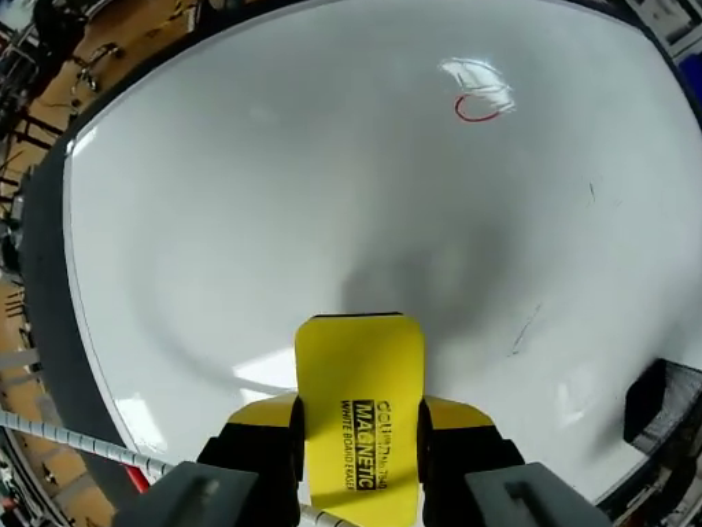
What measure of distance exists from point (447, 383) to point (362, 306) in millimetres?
72

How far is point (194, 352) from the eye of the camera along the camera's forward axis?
169mm

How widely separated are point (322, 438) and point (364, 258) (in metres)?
0.102

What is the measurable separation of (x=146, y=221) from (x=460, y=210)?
218 millimetres

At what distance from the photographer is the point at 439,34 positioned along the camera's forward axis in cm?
17.1

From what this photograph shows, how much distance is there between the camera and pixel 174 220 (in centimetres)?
17.3

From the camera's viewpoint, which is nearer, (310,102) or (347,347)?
(347,347)

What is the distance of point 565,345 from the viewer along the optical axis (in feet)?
0.517

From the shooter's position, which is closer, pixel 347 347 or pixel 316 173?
pixel 347 347

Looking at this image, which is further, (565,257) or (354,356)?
(565,257)

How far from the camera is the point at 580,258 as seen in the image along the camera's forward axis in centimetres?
15.9

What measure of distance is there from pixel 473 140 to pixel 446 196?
47mm

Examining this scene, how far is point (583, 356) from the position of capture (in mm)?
156

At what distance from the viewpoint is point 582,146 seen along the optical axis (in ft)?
0.531

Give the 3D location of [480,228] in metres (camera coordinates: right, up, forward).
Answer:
(0.079, 0.022, 0.164)

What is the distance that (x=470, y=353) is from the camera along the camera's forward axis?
161 mm

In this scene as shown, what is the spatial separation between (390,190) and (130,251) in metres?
0.194

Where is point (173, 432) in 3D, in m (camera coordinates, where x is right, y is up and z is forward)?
(-0.142, -0.131, 0.167)

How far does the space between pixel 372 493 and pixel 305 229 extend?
0.140 metres

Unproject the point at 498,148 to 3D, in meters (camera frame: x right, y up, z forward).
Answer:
(0.098, 0.078, 0.165)

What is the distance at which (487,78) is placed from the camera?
167 mm
